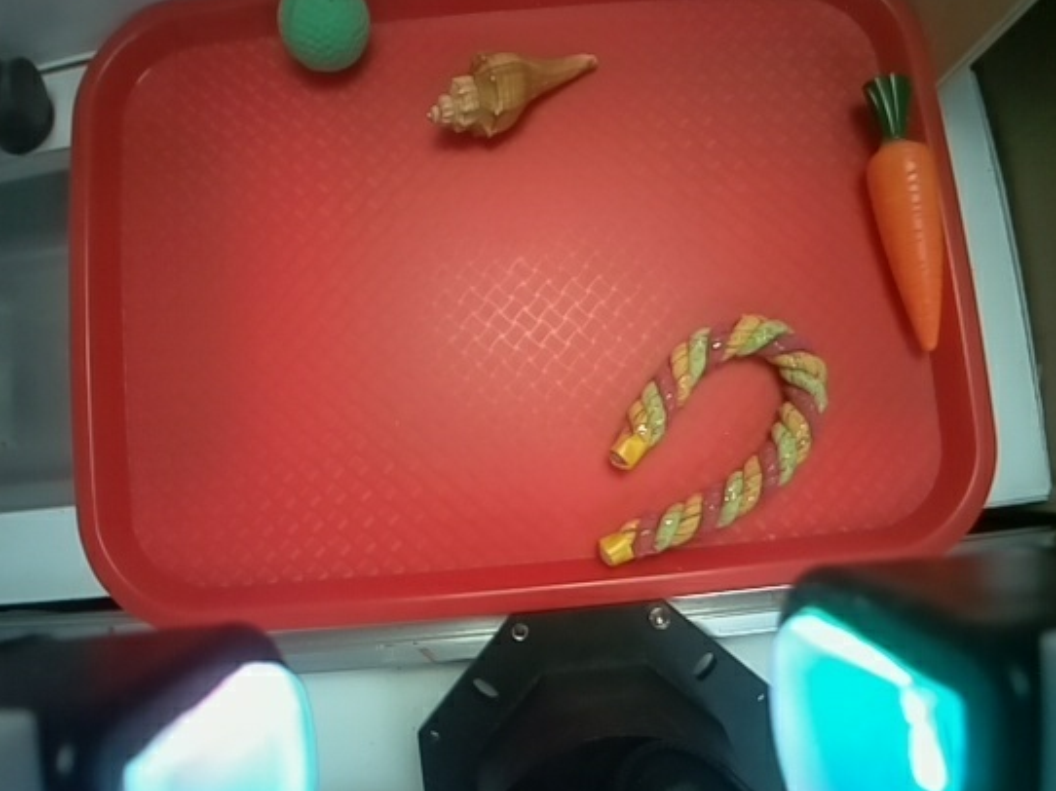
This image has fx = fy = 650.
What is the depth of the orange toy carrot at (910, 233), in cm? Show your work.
Real span ≈ 12.8 cm
Edge pixels: (887, 74), (927, 350)
Span in pixels = sqrt((927 - 887)^2 + (350 - 74)^2) = 279 px
Distance = focal length * real span / span in pixels = 650 * 12.8 / 279 = 29.8 cm
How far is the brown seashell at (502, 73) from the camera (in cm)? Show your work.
Real span ≈ 2.8 cm
Edge pixels: (488, 54), (527, 108)
Span in pixels = sqrt((527 - 488)^2 + (108 - 54)^2) = 67 px
Distance = focal length * real span / span in pixels = 650 * 2.8 / 67 = 27.2 cm
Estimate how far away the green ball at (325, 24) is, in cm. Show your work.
Real span ≈ 4.0 cm
Edge pixels: (279, 24), (369, 24)
Span in pixels = 369 - 279 = 90 px
Distance = focal length * real span / span in pixels = 650 * 4.0 / 90 = 28.9 cm
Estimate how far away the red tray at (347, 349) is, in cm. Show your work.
Real span ≈ 40.7 cm
Edge pixels: (73, 328), (963, 237)
Span in pixels = sqrt((963 - 73)^2 + (328 - 237)^2) = 895 px
Distance = focal length * real span / span in pixels = 650 * 40.7 / 895 = 29.6 cm
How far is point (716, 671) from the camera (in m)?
0.271
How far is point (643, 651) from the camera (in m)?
0.271
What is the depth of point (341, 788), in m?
0.283
